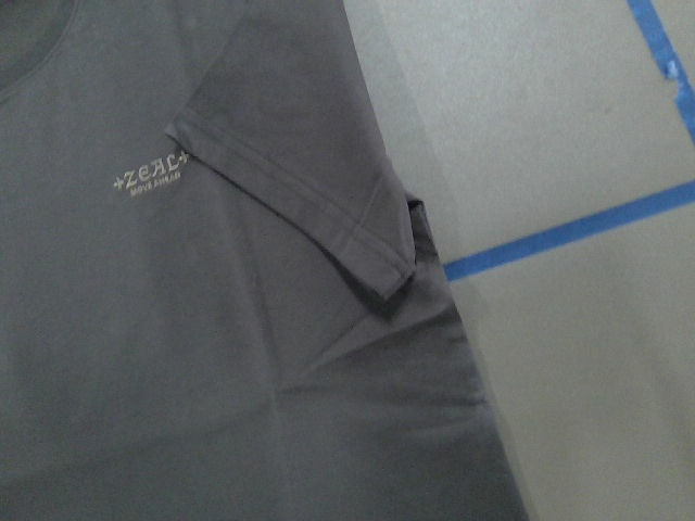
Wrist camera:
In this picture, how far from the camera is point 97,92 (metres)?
Approx. 0.315 metres.
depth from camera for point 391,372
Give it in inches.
Approx. 10.1 inches.
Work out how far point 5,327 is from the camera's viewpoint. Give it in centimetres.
Approx. 30.9 centimetres.
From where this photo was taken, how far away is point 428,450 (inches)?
Approx. 9.8 inches.
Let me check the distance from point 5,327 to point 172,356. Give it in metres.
Approx. 0.116 metres.
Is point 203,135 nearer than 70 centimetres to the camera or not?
Yes.
